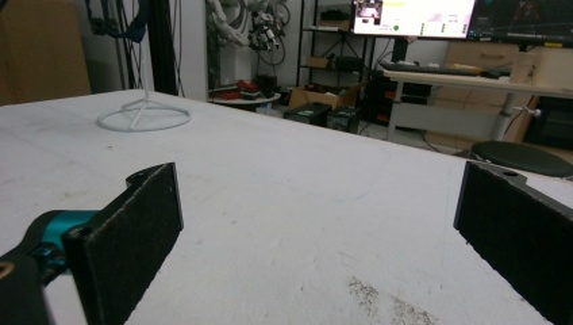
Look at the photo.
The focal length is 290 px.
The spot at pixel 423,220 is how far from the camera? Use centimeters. 25.5
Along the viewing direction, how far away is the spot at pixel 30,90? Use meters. 1.582
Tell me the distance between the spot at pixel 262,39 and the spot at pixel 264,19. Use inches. 7.8
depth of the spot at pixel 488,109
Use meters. 2.064
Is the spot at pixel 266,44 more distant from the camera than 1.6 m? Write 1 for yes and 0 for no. 1
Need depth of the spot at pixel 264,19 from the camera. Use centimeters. 289.5
